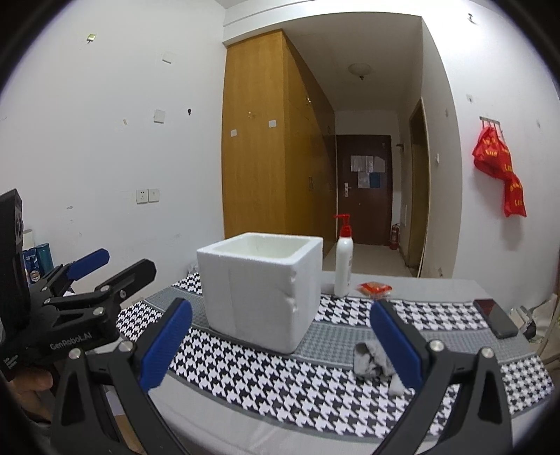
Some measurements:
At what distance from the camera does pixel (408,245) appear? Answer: 2.564 m
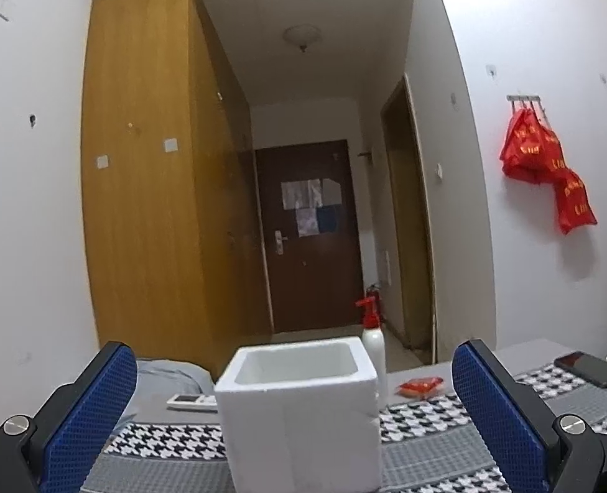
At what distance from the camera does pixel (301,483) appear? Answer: 0.389 m
